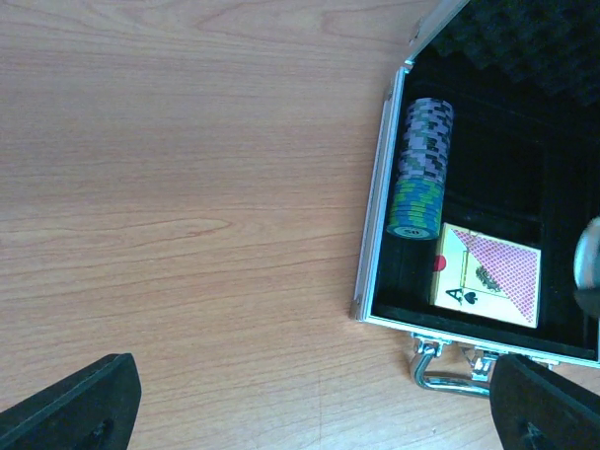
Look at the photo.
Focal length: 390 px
Q: Which thirds line would the red-backed card deck have to cross the centre of the frame to reach: right or left? Answer in JSON.
A: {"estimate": "left"}
Q: If I pad the canvas so the case near (534,74) ends up centred, which side needs no padding, right or left? Answer in JSON.
A: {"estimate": "left"}
Q: Suppose the gripper grabbed at its current spot and missed the red-backed card deck; from the camera's view, was the red-backed card deck to the right or left of the miss? Answer in JSON.
A: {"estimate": "right"}
